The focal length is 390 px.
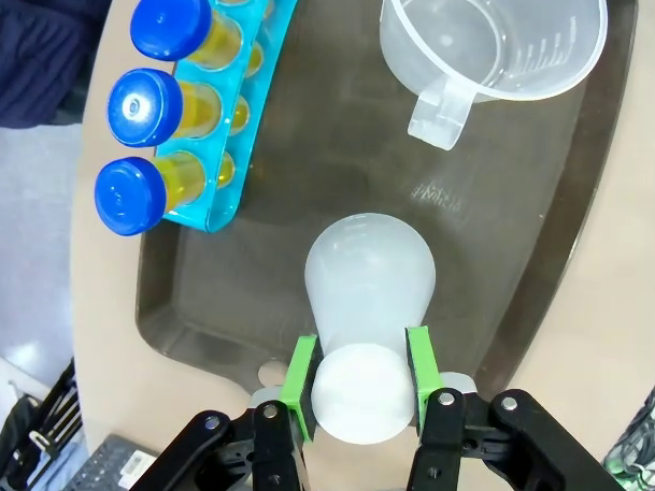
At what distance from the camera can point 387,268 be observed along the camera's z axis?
192 mm

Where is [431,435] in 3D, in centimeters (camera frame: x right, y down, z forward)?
(2.6, 4.8, 8.8)

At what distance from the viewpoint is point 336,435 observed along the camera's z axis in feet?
0.410

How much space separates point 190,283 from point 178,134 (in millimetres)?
147

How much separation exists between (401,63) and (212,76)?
9.8 centimetres

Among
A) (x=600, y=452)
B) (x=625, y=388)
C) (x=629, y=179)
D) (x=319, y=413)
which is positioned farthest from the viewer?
(x=600, y=452)

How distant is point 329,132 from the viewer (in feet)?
0.808

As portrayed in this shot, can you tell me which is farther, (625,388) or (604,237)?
(625,388)

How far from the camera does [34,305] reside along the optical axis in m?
1.405

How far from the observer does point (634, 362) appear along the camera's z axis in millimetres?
288

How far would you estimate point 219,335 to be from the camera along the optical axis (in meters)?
0.299

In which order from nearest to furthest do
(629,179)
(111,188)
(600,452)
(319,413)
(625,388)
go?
1. (319,413)
2. (111,188)
3. (629,179)
4. (625,388)
5. (600,452)

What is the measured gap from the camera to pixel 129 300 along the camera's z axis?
0.300 metres

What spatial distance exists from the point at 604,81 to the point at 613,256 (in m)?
0.141

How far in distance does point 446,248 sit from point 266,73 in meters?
0.168

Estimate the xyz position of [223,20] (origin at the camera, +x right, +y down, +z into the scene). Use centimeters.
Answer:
(-5.0, -10.9, 16.3)

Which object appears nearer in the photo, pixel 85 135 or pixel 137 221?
pixel 137 221

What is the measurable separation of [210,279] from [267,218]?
6.7cm

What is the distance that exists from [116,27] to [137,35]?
0.157m

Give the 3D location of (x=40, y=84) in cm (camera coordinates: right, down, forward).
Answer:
(-30.9, -17.5, 31.3)

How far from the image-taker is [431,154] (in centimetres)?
24.5

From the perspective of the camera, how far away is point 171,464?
0.271 ft

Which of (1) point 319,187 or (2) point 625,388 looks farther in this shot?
(2) point 625,388
